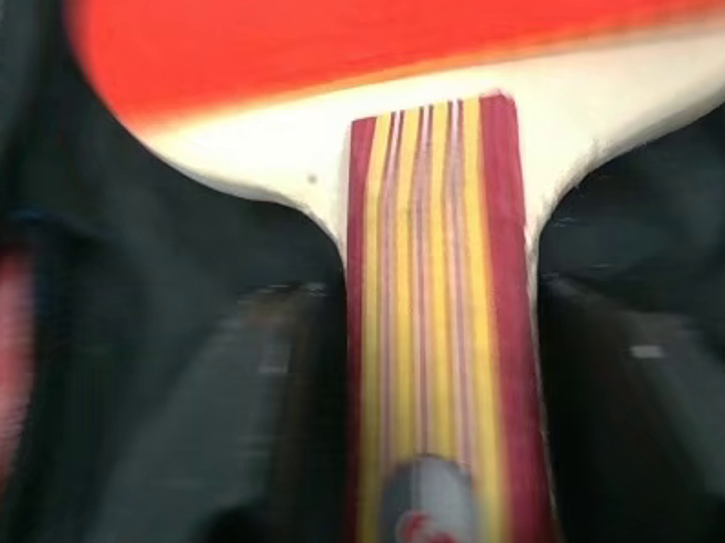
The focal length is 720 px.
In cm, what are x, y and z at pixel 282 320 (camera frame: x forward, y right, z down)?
(7.9, -0.9, 0.5)

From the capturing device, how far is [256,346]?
0.074 meters

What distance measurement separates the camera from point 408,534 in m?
0.078

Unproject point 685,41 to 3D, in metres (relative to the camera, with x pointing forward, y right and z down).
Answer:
(0.101, 0.046, -0.033)

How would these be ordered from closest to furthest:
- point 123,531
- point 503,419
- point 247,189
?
1. point 123,531
2. point 503,419
3. point 247,189

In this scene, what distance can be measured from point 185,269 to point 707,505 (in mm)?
90

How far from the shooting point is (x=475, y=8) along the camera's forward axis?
110 millimetres

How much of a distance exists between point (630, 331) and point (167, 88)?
0.273ft

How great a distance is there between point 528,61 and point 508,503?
6.3cm

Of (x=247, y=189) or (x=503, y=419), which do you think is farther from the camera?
(x=247, y=189)

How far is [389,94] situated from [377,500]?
5.9 cm

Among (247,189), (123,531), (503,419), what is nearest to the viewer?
(123,531)

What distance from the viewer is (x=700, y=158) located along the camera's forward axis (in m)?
0.104

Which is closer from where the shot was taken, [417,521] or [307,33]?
[417,521]

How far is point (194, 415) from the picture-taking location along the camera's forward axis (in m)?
0.067

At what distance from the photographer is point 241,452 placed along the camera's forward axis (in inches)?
2.51

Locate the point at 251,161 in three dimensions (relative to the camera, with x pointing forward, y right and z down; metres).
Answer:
(0.111, -0.017, -0.017)

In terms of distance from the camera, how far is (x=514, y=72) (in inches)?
4.13

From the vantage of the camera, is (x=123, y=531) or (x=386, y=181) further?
(x=386, y=181)

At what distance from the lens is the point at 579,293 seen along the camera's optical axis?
0.088 meters

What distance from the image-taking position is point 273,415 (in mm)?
67

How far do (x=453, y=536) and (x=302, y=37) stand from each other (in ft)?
0.265
